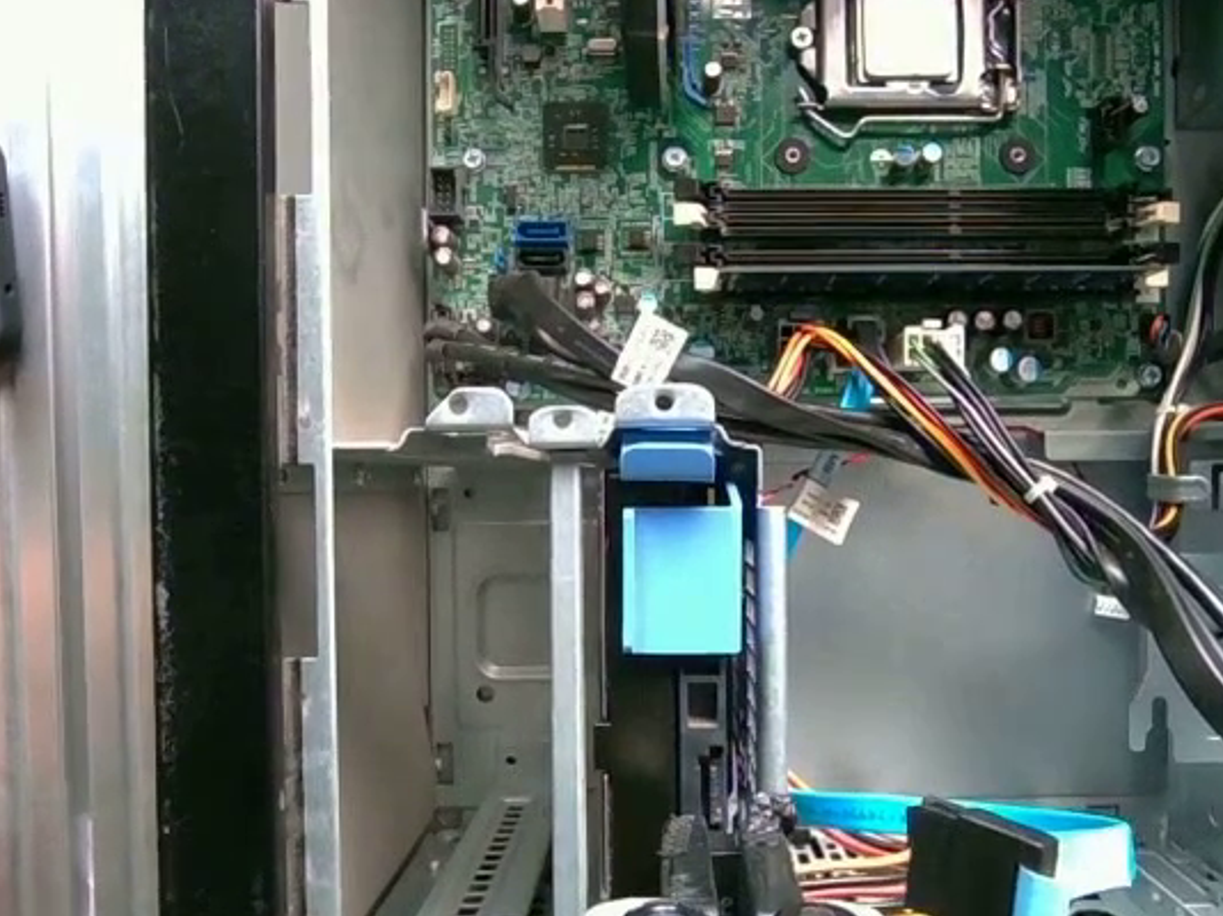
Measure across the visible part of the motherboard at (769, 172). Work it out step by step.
Physical size ≈ 24.2 cm
Edge pixels: (431, 172), (1164, 172)
Apparent size = 1164 - 431 = 733 px
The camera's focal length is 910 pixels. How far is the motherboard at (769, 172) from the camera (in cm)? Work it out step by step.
Distance = focal length * physical size / apparent size = 910 * 24.2 / 733 = 30.0 cm
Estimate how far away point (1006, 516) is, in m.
0.319
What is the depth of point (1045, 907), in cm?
10.7
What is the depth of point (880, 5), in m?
0.293
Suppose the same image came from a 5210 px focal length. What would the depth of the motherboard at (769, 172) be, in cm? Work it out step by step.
Distance = focal length * physical size / apparent size = 5210 * 24.2 / 733 = 172.0 cm
